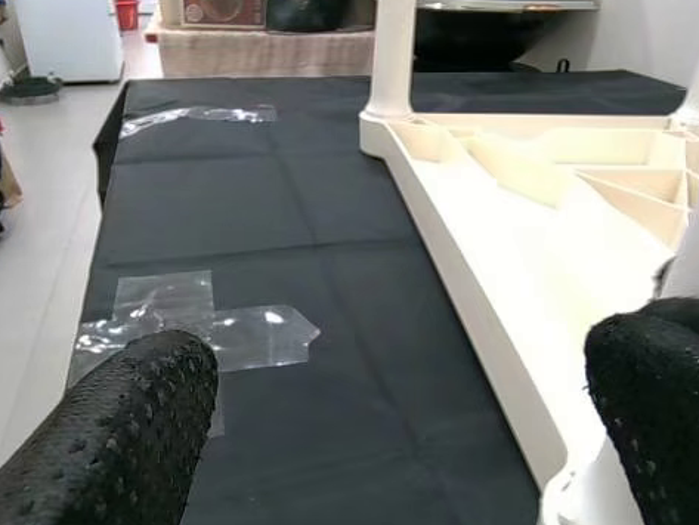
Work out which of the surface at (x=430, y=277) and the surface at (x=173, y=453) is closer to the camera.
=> the surface at (x=173, y=453)
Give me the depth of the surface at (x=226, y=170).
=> roughly 54.8 cm
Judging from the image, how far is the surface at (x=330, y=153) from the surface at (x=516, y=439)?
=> roughly 39.7 cm
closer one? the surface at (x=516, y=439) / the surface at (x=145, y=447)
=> the surface at (x=145, y=447)
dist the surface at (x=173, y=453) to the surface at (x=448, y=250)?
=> roughly 29.9 cm
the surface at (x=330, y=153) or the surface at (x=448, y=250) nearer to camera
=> the surface at (x=448, y=250)
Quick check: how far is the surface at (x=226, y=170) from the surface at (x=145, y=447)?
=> roughly 49.4 cm
